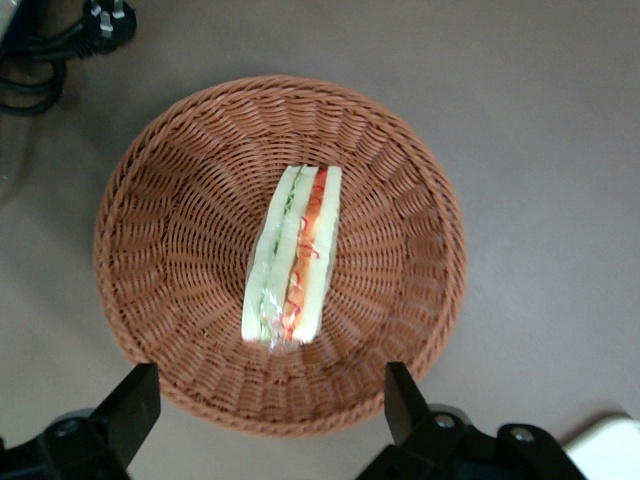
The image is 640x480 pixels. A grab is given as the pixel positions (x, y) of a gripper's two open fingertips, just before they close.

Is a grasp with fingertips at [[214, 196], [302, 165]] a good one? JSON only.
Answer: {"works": false, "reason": "misses"}

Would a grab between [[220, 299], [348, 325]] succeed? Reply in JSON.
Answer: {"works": true}

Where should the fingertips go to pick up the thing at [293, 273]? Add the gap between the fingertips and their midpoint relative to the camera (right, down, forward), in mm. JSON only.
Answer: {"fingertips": [[234, 278], [337, 298]], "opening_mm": 70, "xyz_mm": [-24, 29, 259]}

